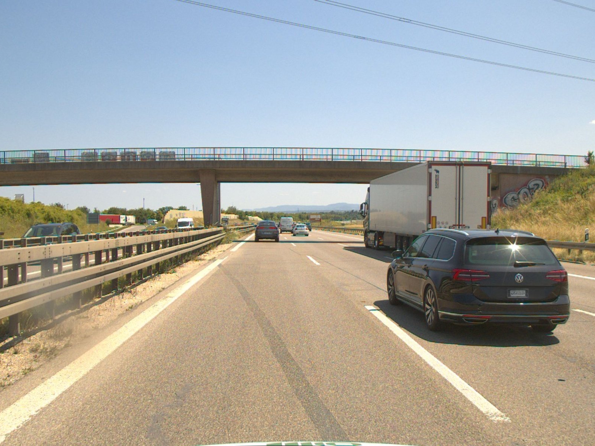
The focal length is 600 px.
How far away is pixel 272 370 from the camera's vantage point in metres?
6.42

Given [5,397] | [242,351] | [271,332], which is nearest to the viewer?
[5,397]

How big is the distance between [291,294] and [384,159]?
138 ft

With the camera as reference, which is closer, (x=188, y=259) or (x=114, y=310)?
(x=114, y=310)

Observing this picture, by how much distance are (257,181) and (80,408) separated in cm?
4495

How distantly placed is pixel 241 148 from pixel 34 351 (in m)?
41.9

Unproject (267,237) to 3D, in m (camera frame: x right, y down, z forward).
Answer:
(-2.34, 1.10, 46.80)

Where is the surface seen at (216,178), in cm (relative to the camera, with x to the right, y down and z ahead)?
(-665, -353, 4944)

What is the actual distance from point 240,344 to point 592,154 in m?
49.0

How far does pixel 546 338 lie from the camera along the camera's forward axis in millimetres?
6418

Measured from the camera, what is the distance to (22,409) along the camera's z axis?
5.01 m

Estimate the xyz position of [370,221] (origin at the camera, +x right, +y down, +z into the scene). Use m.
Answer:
(4.61, -0.08, 38.07)

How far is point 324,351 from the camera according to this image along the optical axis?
7.51m

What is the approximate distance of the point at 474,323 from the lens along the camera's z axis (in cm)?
679

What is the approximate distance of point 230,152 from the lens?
4835 centimetres

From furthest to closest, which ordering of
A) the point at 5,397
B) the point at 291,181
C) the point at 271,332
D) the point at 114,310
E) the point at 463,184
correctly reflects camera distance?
1. the point at 291,181
2. the point at 463,184
3. the point at 114,310
4. the point at 271,332
5. the point at 5,397

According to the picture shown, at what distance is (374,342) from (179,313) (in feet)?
12.5

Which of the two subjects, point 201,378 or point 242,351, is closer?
point 201,378

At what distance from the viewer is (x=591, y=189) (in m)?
42.4

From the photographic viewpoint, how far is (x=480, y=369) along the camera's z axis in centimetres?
669

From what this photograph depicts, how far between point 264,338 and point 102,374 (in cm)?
250

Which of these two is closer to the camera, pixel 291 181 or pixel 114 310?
pixel 114 310

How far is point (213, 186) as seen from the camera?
49.1 m
